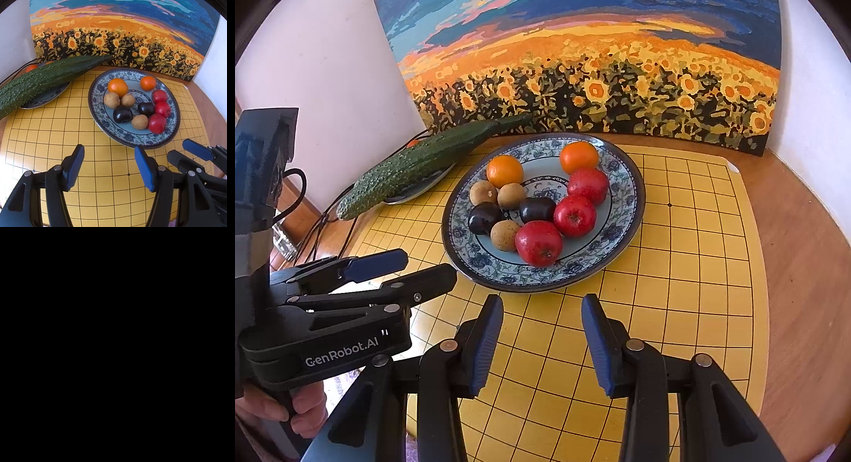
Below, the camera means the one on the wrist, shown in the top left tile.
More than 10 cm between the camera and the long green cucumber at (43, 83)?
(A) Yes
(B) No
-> (A) Yes
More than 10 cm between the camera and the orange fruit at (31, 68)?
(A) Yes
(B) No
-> (A) Yes
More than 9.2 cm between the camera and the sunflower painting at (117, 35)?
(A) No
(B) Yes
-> (B) Yes
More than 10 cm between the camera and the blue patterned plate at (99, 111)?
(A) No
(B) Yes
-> (B) Yes
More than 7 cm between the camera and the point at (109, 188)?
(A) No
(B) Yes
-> (B) Yes
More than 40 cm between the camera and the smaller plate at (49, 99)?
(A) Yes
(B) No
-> (B) No
